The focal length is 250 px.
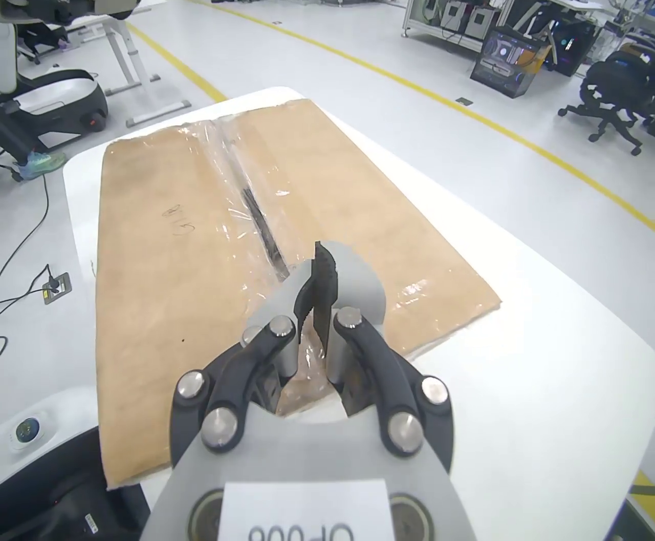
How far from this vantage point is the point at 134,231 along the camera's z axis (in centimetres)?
19.5

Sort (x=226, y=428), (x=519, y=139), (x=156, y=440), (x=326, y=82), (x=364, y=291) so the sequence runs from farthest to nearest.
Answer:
(x=326, y=82)
(x=519, y=139)
(x=156, y=440)
(x=364, y=291)
(x=226, y=428)

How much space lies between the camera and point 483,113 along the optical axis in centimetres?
180.6

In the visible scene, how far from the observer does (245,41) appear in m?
2.537

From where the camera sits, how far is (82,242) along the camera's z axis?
1.274 ft

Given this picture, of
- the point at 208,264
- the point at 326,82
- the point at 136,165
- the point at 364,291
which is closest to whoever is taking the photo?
the point at 364,291

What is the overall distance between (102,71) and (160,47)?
2.394ft

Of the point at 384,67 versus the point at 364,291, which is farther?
the point at 384,67

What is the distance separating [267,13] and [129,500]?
4798 mm

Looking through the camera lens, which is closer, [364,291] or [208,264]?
[364,291]

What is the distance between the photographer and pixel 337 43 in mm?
2517

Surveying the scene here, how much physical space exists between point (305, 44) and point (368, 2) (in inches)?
94.25

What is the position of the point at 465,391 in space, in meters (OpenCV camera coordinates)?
(0.176, 0.146, 0.274)

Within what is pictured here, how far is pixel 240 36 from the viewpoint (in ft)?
8.666

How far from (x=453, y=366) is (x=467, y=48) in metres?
3.805

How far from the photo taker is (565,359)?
0.288 m

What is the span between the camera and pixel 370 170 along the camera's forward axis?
229mm

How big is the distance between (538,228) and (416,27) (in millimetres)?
2853

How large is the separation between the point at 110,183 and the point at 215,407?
261mm

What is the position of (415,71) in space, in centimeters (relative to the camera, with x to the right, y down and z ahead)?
(95.8, -182.4, 217.2)

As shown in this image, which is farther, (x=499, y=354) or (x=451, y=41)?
(x=451, y=41)

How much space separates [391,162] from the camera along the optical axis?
0.494m

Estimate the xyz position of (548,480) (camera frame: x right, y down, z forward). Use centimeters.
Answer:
(24.9, 22.5, 22.4)
